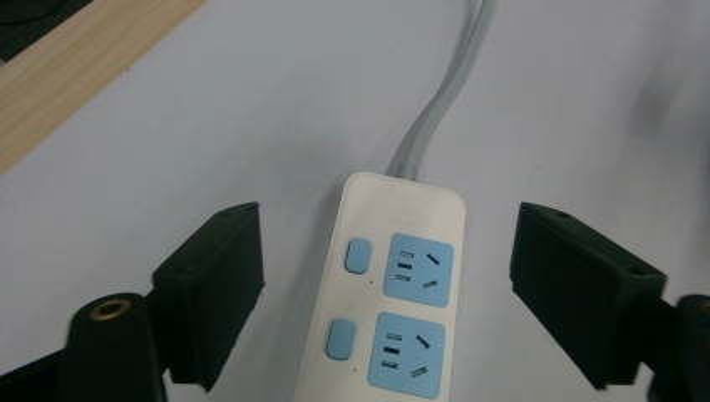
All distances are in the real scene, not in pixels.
point-to-point distance the point at (x=32, y=131)–the point at (x=317, y=19) ... 223 mm
the point at (x=32, y=131) range from camera ... 256 mm
the point at (x=275, y=69) depth ... 270 mm
camera range to the point at (x=317, y=19) ... 291 mm
the point at (x=173, y=175) depth ... 234 mm
estimated depth of the point at (x=593, y=19) ... 312 mm
direct distance the point at (x=635, y=252)–the point at (x=173, y=175) ... 305 mm
